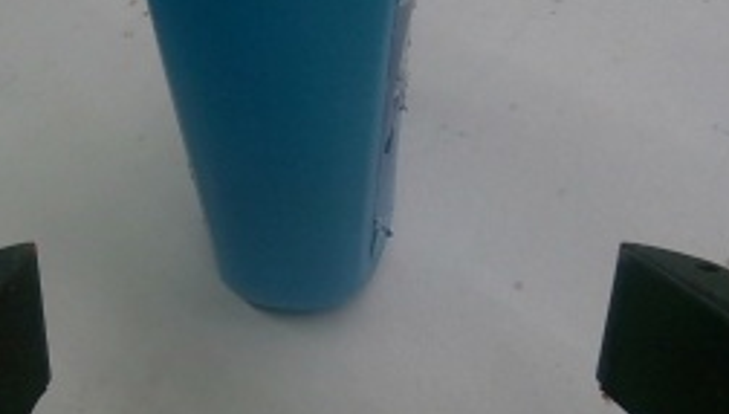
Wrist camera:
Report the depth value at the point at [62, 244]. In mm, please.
228

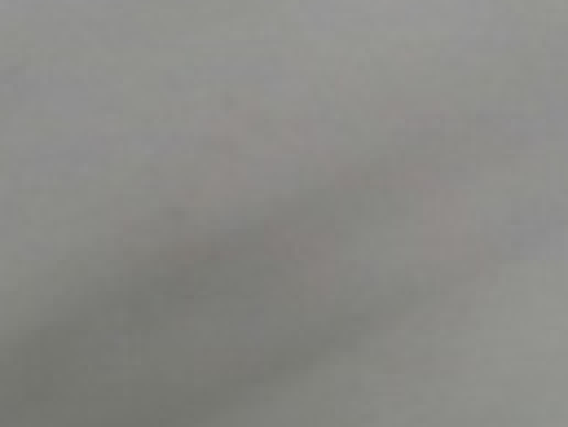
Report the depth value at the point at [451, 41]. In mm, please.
180

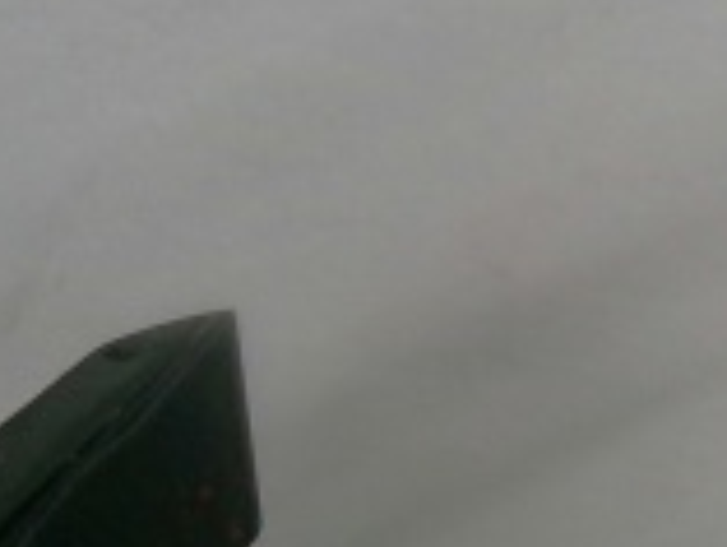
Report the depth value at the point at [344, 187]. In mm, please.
167

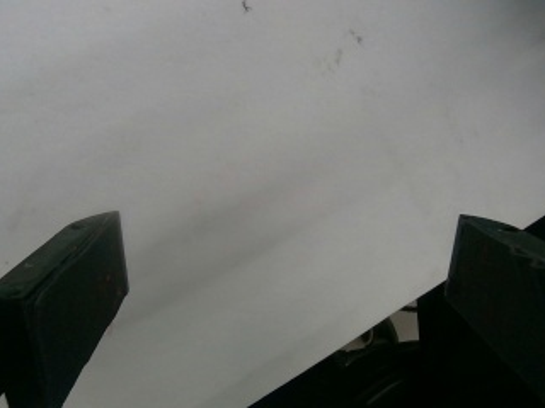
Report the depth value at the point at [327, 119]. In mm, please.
185

